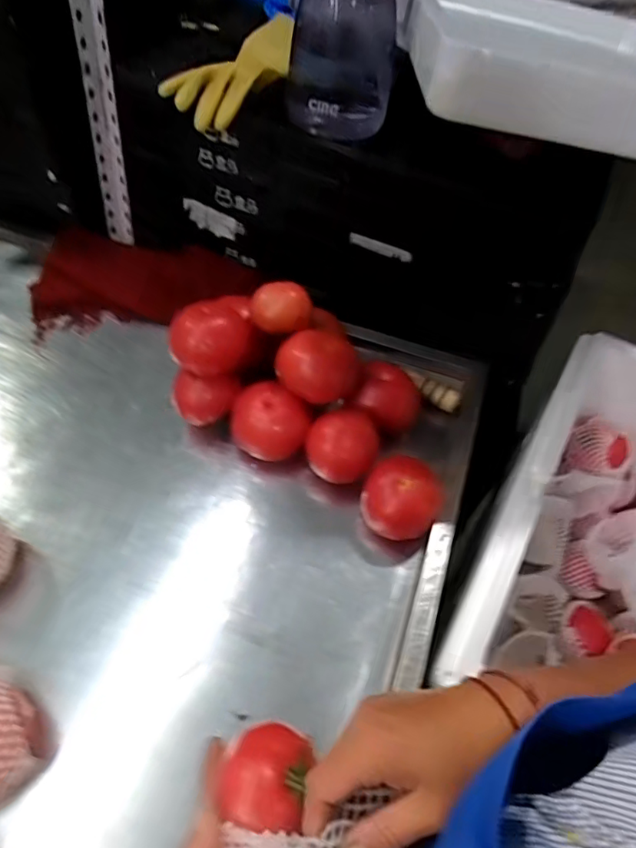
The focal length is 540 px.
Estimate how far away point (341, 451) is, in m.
0.545
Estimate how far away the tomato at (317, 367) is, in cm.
56.9
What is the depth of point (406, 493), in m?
0.513
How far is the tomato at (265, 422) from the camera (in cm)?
58.3
